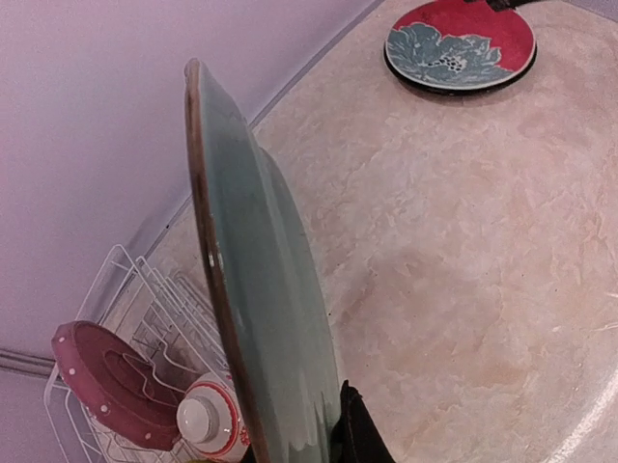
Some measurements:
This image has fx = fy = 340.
> Need the closer of the surface at x=562, y=154 and the surface at x=43, y=415 to the camera.
The surface at x=562, y=154
> What distance separates the surface at x=435, y=362 from the camera?
0.296 m
> Is the surface at x=433, y=309 in excess of 0.2 m from the lens? (Y/N)
Y
> Which object, the surface at x=53, y=276 or the surface at x=181, y=425, has more distance to the camera?
The surface at x=53, y=276
